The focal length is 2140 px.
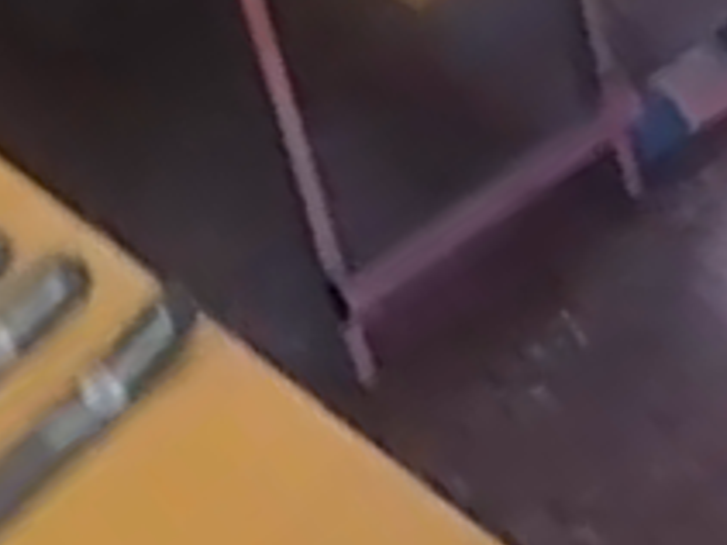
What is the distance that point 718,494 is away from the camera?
1.367m

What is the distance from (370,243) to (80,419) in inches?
32.72

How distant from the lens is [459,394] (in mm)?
1366

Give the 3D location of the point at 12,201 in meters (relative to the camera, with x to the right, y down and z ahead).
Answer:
(-0.117, -0.023, 0.704)

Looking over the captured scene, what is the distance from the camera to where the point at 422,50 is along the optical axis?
4.662ft

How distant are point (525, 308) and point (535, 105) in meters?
0.144

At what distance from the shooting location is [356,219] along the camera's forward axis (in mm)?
1463

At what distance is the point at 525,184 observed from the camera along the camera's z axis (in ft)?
4.658

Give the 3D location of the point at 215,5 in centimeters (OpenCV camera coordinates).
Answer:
(-9.2, -16.7, 132.9)

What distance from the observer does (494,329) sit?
1.386m

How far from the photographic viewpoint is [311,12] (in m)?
1.403

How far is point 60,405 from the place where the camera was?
64.2cm

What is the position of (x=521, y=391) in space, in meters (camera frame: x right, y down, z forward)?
(0.099, 0.075, 1.372)

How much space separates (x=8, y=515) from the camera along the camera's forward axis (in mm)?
621
